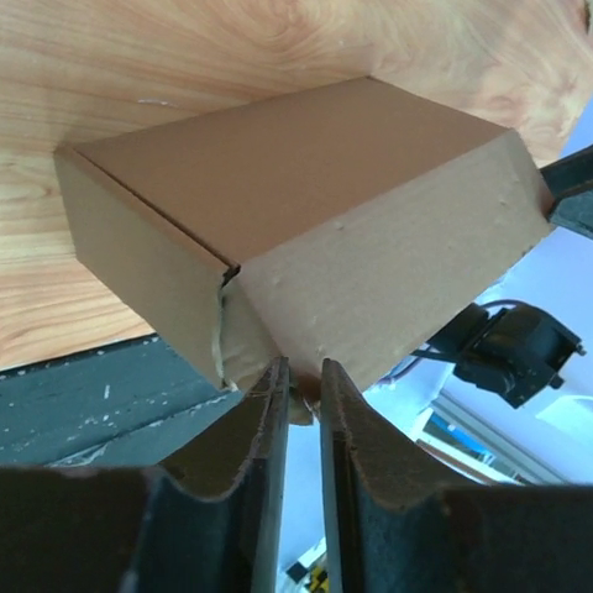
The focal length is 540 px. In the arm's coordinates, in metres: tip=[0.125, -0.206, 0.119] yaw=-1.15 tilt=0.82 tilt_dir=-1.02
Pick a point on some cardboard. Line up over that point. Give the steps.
Cardboard: pixel (297, 222)
Spot straight below the gripper: (83, 194)
Error right in the image ≈ 0.024 m
Error up in the image ≈ 0.023 m, ignoring height (the point only appears below the landing spot because of the viewpoint)
Image right, in the arm's axes = (cos(yaw), sin(yaw)) = (cos(-1.15), sin(-1.15)) = (0.408, -0.913)
Image up, in the arm's axes = (-sin(yaw), cos(yaw)) = (0.913, 0.408)
Move = error right * image right + error up * image up = 0.024 * (0.408, -0.913) + 0.023 * (0.913, 0.408) = (0.031, -0.013) m
Target = tip + move = (0.125, -0.206) + (0.031, -0.013) = (0.156, -0.219) m
Distance to move = sqrt(0.031^2 + (-0.013)^2) = 0.034 m
Lined up before moving (within 0.02 m)? 0.034 >= 0.02, so no
